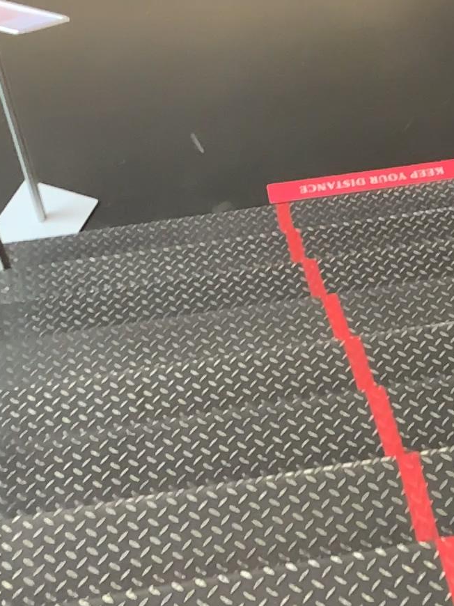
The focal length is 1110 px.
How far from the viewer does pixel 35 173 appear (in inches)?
185

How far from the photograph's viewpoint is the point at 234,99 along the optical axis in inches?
193

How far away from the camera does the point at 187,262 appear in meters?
3.83

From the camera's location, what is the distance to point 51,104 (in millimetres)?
4901

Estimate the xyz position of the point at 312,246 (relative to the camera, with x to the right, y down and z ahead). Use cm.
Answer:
(30, -20, 386)

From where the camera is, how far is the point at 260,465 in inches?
100

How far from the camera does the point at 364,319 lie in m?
3.17

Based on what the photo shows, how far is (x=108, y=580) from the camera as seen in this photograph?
7.20ft

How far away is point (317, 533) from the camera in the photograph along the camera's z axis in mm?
2294

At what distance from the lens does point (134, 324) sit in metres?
3.38

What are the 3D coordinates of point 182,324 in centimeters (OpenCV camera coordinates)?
(-13, 6, 333)

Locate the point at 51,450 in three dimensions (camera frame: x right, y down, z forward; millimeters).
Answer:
(-422, 355, 2704)
